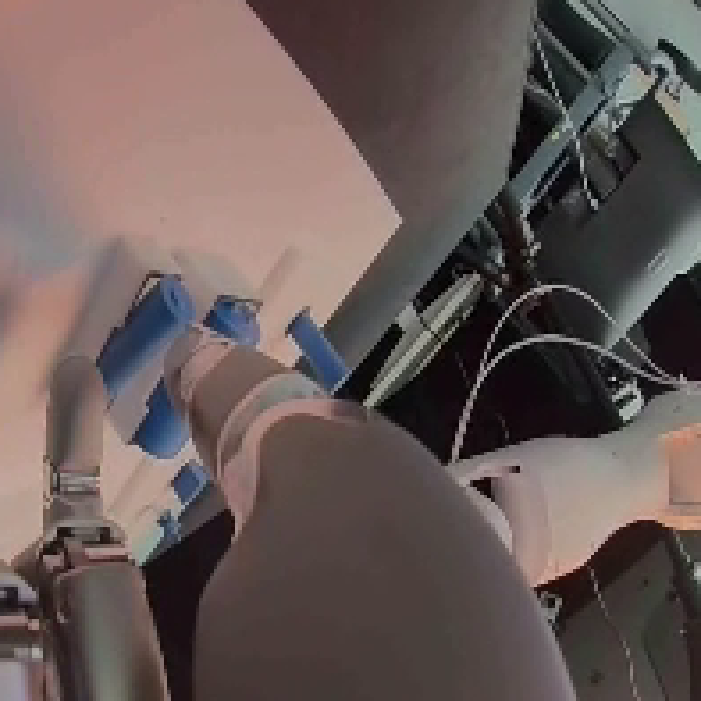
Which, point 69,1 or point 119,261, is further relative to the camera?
point 119,261

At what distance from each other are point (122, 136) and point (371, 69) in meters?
0.126

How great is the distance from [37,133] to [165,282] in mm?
55

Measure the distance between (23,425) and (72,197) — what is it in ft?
0.250

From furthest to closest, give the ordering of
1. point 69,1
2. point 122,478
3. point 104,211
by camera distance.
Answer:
point 122,478 > point 104,211 > point 69,1

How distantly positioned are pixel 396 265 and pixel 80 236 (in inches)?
15.73

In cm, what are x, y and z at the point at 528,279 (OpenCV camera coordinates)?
(30.1, -10.3, 82.6)

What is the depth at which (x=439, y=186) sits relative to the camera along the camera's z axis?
42.9 centimetres

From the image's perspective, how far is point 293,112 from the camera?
170 millimetres

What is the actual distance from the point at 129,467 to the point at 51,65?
0.695 feet

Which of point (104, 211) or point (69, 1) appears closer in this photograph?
point (69, 1)

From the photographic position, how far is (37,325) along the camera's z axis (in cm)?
11.8

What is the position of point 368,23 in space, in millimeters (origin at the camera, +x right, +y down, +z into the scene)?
(13, -99, 178)

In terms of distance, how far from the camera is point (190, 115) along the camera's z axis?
0.412 ft

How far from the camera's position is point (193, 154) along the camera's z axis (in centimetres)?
13.7

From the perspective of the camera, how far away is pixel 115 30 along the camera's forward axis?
8.9cm

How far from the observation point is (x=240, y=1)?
11.7cm

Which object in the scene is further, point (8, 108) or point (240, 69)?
point (240, 69)

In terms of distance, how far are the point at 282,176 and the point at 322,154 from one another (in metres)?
0.026

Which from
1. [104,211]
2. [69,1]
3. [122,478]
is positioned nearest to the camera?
[69,1]

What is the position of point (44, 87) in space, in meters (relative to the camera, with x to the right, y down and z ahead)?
(-0.056, -0.047, 0.081)

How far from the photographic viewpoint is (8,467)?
142 mm

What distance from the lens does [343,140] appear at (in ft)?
0.715
